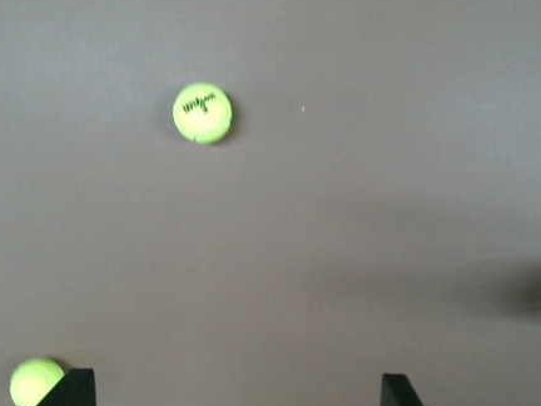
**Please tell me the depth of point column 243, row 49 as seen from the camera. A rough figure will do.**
60 centimetres.

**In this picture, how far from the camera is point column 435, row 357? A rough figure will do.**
66 centimetres.

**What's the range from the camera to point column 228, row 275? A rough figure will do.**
64 centimetres.

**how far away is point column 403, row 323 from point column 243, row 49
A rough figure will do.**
42 centimetres.

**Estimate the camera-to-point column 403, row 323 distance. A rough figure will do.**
65 centimetres.

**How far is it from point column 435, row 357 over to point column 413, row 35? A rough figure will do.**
42 centimetres.

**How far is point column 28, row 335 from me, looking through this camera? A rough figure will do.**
65 centimetres.

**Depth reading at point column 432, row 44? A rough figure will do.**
60 centimetres.

